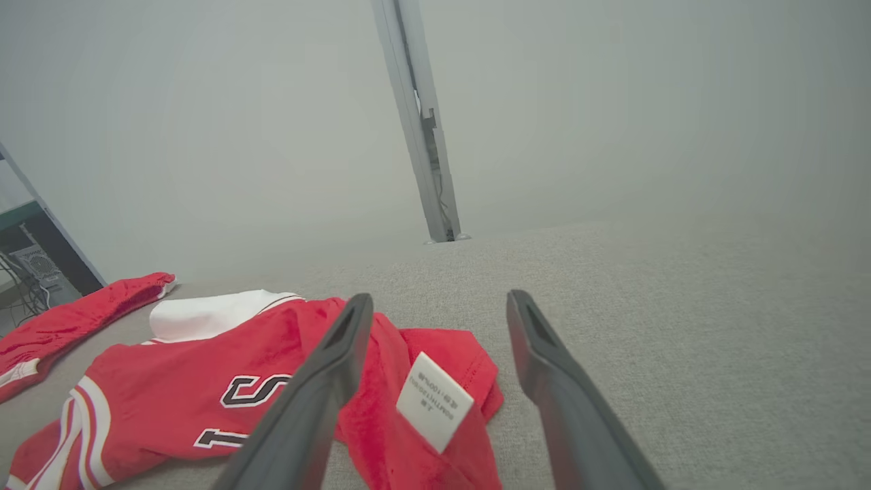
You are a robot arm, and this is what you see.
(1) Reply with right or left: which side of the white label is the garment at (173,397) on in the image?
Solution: Left.
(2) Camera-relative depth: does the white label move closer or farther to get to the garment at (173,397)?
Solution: Farther.
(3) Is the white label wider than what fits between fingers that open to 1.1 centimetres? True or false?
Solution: True.
